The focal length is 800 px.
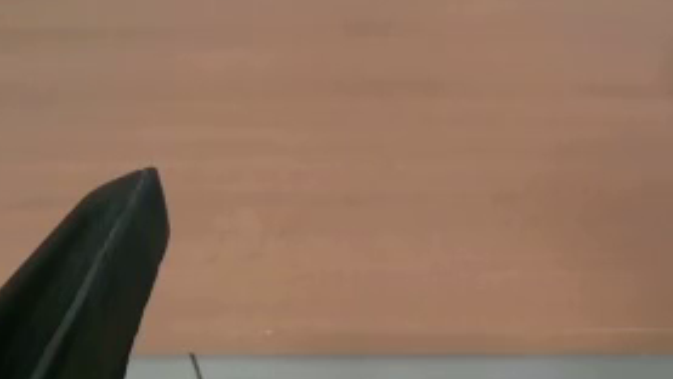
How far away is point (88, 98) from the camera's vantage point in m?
0.650

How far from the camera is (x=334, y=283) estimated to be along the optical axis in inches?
18.24

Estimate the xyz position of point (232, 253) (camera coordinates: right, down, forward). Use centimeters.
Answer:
(-6.2, 4.0, 48.9)

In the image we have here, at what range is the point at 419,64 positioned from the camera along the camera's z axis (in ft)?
2.179

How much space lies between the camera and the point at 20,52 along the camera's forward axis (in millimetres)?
723

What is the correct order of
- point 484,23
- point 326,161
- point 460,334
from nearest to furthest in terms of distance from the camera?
point 460,334 → point 326,161 → point 484,23

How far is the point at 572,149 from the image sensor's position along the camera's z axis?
0.555 metres

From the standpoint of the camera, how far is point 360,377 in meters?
0.439

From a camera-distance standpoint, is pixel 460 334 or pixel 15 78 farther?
pixel 15 78

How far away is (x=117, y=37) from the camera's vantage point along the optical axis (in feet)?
2.409

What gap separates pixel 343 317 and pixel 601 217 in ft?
0.598

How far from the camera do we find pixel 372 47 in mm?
692

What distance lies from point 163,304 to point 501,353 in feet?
0.634

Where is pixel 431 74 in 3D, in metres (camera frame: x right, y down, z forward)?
(0.080, -0.095, 0.652)

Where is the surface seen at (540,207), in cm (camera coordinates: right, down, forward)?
(13.4, 1.2, 50.5)

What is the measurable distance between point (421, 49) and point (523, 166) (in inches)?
7.36

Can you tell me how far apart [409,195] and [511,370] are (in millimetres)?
146

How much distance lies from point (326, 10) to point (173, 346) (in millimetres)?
420

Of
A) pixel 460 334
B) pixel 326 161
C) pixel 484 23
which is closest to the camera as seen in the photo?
pixel 460 334

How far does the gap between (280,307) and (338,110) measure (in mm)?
211

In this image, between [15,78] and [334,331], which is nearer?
[334,331]

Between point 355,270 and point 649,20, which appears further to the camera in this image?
point 649,20

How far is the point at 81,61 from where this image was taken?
704 millimetres
